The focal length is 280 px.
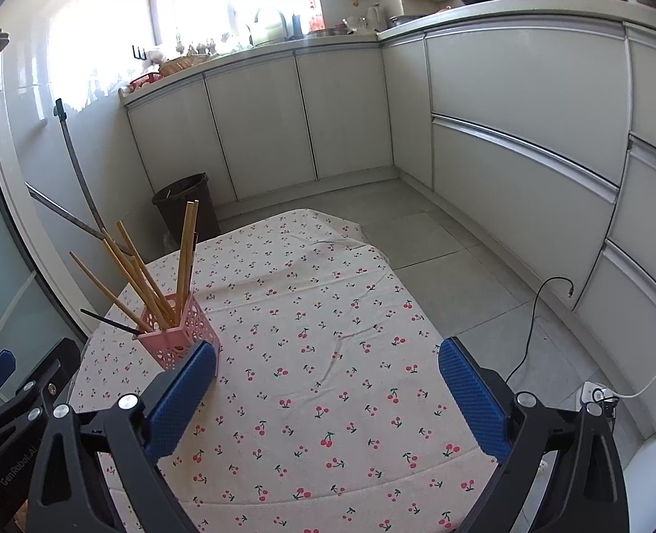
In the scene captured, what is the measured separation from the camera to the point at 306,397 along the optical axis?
0.963 feet

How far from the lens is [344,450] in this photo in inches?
9.30

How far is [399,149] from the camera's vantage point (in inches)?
48.38

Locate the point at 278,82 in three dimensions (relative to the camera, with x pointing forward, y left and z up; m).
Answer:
(1.003, 0.216, 0.794)

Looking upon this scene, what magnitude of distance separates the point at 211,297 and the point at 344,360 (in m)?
0.267

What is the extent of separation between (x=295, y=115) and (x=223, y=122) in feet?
1.051

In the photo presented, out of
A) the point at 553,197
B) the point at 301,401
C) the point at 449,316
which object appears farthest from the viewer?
the point at 449,316

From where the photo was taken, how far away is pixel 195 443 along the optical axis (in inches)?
9.89

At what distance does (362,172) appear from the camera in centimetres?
135.3

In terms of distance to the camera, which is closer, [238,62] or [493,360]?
[493,360]

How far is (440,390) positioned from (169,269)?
0.571 m

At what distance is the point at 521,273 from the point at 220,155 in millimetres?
1270

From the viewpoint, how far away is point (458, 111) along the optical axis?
27.94 inches

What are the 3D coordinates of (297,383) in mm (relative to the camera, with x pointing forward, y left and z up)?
(311, 37, -139)

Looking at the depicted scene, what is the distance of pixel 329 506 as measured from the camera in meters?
0.189

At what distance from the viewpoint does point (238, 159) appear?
1.166 m

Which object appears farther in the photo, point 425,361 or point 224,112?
point 224,112

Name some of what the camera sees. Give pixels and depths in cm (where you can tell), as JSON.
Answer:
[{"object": "black cable", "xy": [533, 316]}, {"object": "pink holder", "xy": [177, 337], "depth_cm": 27.5}]
